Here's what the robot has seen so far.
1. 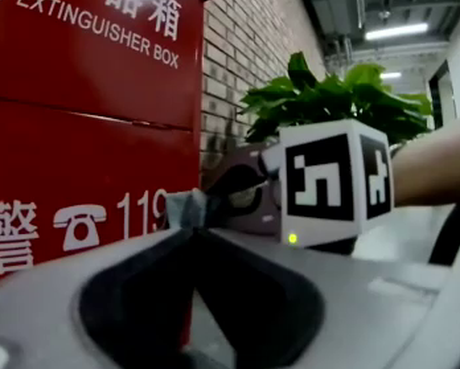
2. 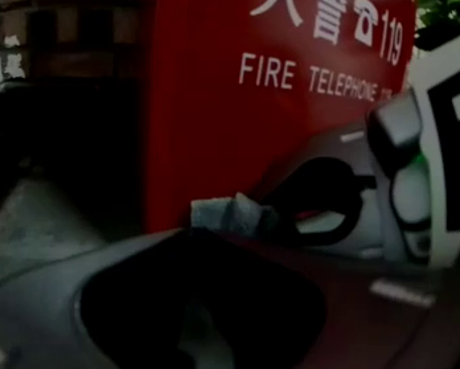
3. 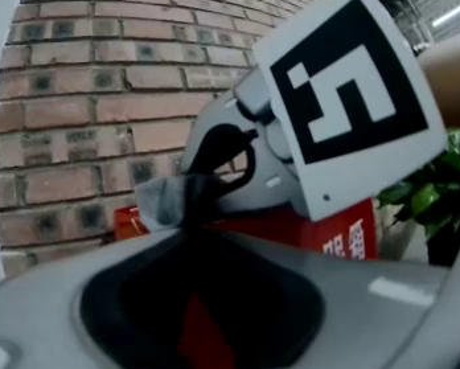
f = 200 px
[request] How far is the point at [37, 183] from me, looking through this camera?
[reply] Looks like 218mm.
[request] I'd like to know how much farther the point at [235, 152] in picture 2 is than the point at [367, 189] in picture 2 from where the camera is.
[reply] 25mm farther.
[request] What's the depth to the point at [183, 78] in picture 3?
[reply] Approximately 349mm.
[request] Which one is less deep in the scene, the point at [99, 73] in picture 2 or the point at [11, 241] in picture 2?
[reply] I'd say the point at [11, 241] in picture 2.
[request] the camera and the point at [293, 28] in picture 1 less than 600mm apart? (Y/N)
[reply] N
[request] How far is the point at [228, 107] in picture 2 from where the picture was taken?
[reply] The depth is 113mm.
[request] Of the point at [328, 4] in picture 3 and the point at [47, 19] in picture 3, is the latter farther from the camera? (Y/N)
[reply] Y
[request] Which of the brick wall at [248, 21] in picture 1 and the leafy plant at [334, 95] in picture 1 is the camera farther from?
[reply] The brick wall is farther.
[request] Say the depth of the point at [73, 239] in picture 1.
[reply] About 139mm from the camera.
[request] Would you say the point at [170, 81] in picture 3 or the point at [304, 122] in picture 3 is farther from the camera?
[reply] The point at [170, 81] in picture 3, it's more distant.
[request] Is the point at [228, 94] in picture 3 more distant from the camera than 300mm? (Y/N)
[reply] N
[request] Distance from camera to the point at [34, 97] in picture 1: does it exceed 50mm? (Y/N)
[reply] Y
